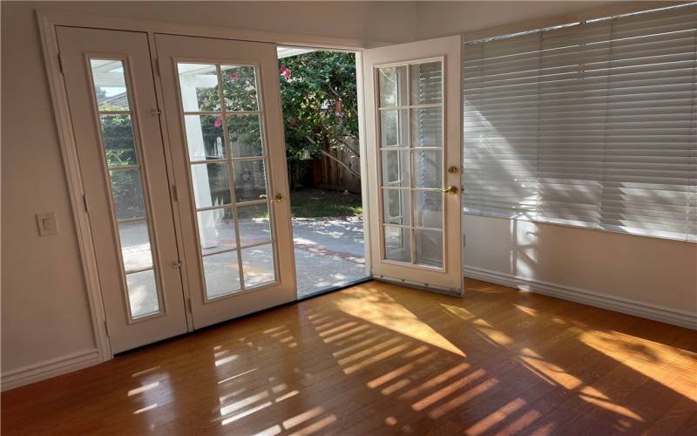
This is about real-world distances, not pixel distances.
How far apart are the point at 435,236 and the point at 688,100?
6.18 feet

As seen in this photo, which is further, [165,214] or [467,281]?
[467,281]

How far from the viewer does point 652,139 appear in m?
3.01

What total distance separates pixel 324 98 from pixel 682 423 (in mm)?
5958

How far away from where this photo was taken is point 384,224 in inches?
159

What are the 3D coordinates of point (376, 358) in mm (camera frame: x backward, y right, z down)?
(-2818, 172, 857)

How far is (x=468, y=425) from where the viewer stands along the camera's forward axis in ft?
7.04

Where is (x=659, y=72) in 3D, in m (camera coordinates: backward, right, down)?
(-2.92, 1.96, -0.91)

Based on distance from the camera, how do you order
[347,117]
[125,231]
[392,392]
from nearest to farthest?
[392,392] → [125,231] → [347,117]

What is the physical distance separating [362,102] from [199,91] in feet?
4.61

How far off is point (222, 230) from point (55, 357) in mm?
1265

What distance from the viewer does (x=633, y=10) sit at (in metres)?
2.92

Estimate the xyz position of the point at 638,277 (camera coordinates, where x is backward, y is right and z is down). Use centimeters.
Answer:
(-319, 200, 41)

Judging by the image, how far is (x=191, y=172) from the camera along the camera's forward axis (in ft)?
10.3

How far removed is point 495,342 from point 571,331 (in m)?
0.54

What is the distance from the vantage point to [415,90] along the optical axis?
3.70m

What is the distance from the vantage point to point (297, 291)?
398 cm

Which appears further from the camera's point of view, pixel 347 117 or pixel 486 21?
pixel 347 117

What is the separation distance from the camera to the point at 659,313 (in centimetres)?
313

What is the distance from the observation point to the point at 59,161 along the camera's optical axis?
268 centimetres

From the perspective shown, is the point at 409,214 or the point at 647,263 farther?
the point at 409,214

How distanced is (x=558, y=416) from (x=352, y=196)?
22.5 ft

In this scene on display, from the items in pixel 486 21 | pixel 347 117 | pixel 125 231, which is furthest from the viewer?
pixel 347 117
